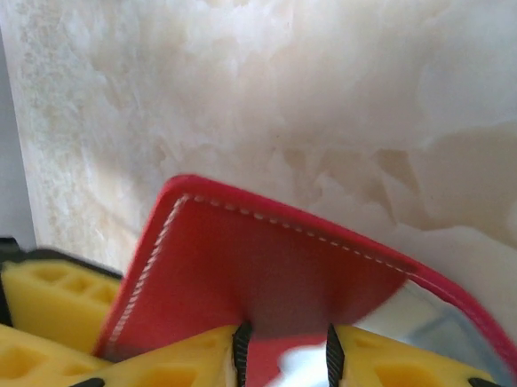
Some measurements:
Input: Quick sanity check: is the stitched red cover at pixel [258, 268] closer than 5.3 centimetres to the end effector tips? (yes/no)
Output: yes
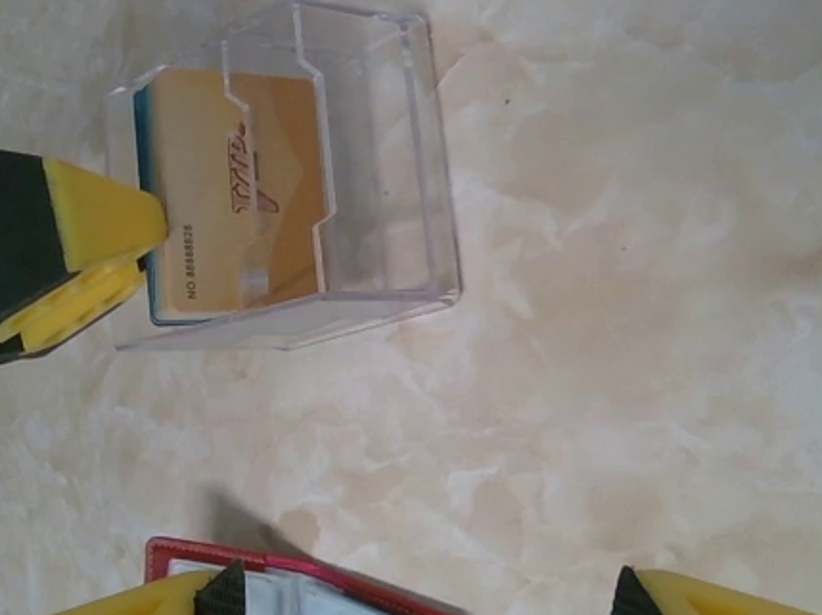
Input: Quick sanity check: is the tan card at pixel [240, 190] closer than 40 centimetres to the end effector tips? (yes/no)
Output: yes
